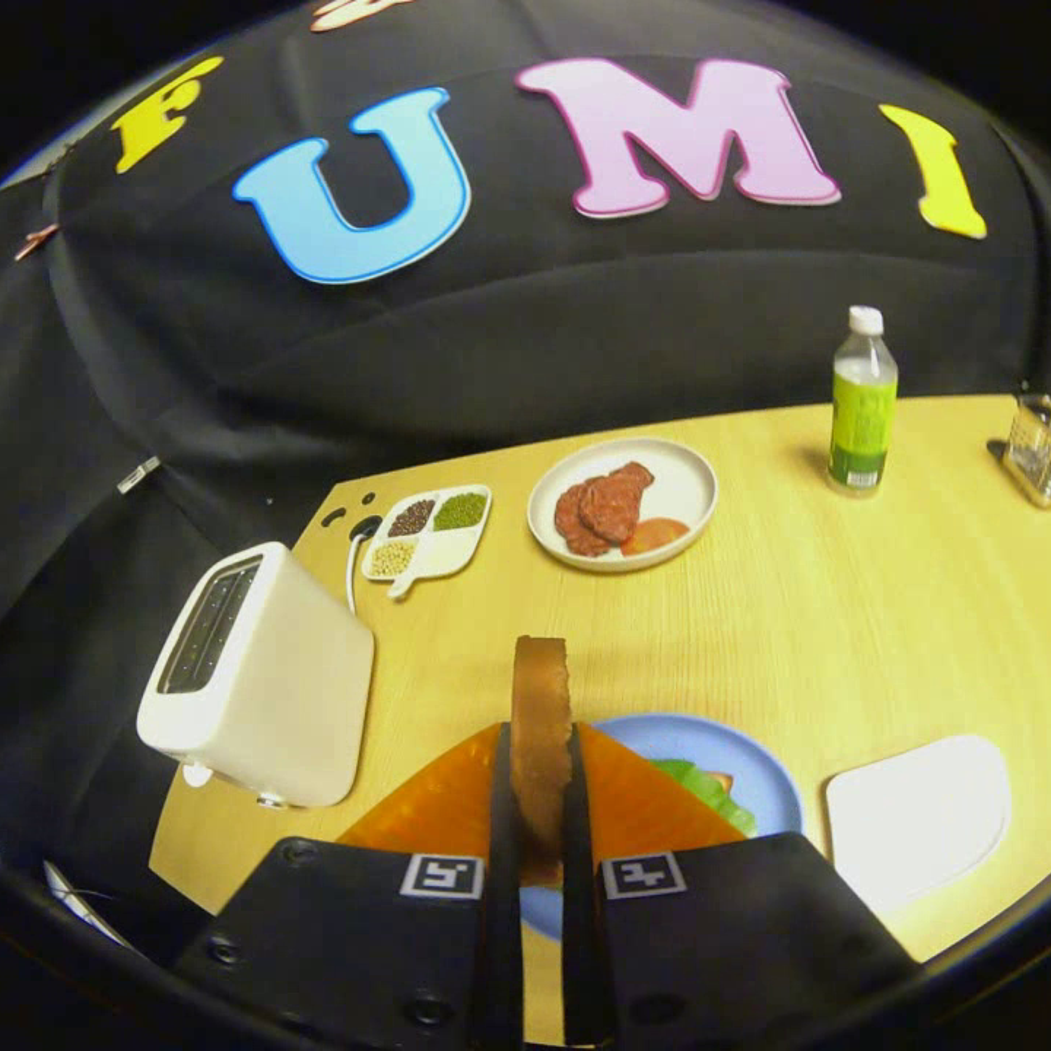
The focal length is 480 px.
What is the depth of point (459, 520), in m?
0.528
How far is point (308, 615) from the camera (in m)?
0.328
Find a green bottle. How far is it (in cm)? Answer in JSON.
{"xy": [860, 367], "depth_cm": 32.0}
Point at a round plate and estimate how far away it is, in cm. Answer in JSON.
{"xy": [679, 498], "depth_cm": 47.9}
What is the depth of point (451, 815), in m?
0.091
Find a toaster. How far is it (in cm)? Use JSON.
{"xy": [250, 713], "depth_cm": 23.7}
